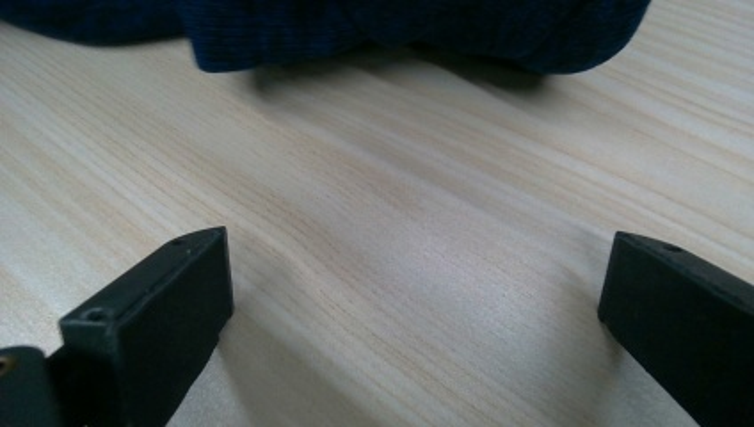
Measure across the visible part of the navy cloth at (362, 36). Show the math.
Physical size ~ 20.1 cm
Endpoints: (50, 36), (630, 36)
Apparent size = 630 - 50 = 580 px
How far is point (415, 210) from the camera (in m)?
0.11
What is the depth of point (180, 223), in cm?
11.0
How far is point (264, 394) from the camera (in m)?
0.09
